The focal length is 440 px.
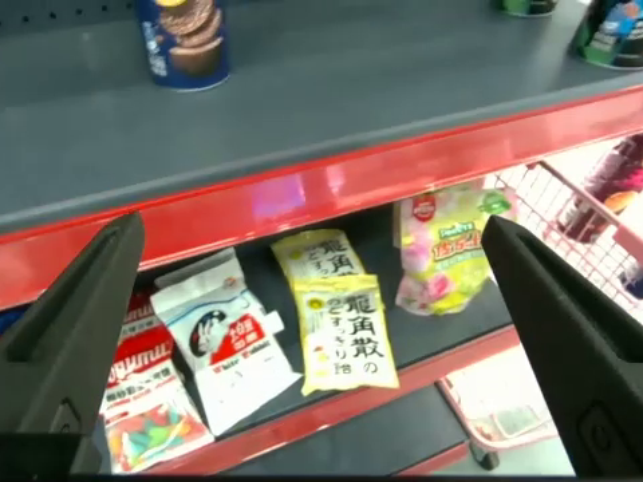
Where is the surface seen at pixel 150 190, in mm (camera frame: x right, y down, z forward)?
(-101, -29, 252)

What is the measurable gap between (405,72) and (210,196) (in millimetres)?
200

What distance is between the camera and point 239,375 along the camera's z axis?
57.5cm

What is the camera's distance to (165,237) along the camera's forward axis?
0.838 ft

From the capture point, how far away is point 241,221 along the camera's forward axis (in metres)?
0.271

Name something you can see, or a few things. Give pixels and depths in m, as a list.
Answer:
- shelf (257, 198): 0.271 m

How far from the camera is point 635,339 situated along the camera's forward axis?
91 millimetres

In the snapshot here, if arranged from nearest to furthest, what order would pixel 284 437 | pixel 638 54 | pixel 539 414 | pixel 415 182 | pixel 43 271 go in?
pixel 43 271 → pixel 415 182 → pixel 638 54 → pixel 284 437 → pixel 539 414

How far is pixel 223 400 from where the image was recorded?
1.833 ft

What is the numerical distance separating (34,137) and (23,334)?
27.0 centimetres

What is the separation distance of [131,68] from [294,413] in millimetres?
452

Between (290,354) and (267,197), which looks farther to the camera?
(290,354)

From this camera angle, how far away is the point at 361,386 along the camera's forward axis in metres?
0.607

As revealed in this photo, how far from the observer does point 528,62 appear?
0.385 m

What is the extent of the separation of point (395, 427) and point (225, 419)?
515mm

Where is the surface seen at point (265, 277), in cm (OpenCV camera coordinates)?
(-9.4, 6.3, 72.8)

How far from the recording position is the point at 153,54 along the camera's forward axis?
33.0 centimetres

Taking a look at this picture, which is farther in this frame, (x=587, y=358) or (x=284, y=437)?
(x=284, y=437)
